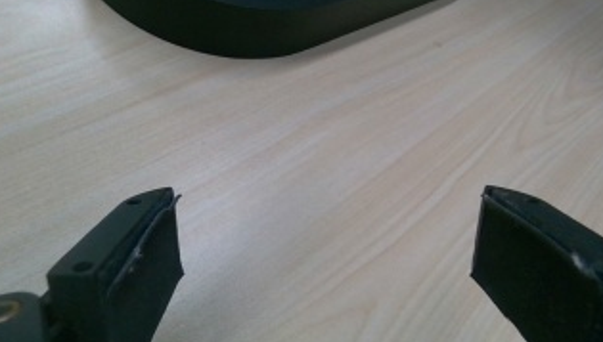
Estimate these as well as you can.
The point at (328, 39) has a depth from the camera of 230 millimeters.
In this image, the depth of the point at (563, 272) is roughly 71 millimeters.
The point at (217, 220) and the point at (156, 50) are 88 millimeters apart.
